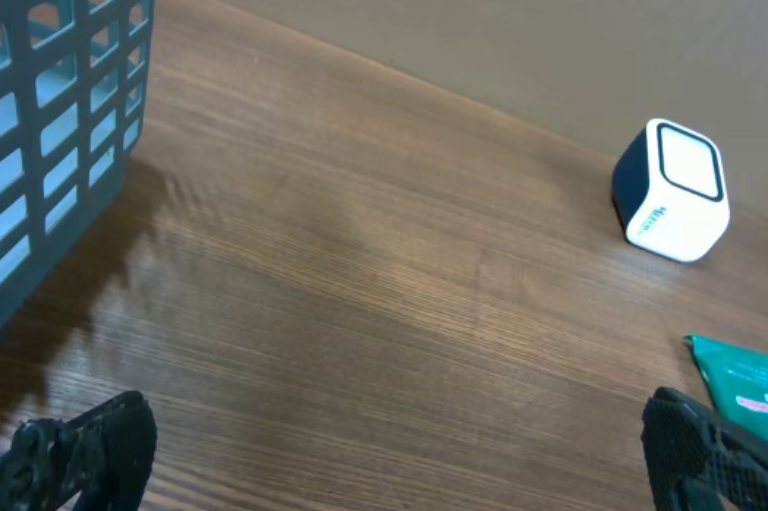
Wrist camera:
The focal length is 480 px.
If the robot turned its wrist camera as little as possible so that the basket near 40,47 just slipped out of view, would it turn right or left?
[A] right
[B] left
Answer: [A] right
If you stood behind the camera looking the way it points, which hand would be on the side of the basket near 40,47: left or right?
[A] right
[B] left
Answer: [B] left
